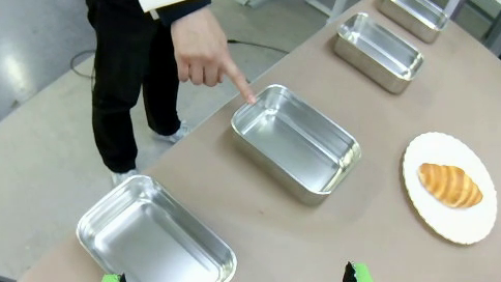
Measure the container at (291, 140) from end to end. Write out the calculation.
Actual span: about 18.3 cm
Edge pixels: (252, 104), (340, 180)
Apparent span = sqrt((340 - 252)^2 + (180 - 104)^2) = 116 px
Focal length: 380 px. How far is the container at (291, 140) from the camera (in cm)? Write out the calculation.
Depth = focal length * actual span / apparent span = 380 * 18.3 / 116 = 59.9 cm
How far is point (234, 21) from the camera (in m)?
2.078
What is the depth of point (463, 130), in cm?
65.7
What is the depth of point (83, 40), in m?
1.943
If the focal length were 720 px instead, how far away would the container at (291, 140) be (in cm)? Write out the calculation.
Depth = focal length * actual span / apparent span = 720 * 18.3 / 116 = 113.6 cm
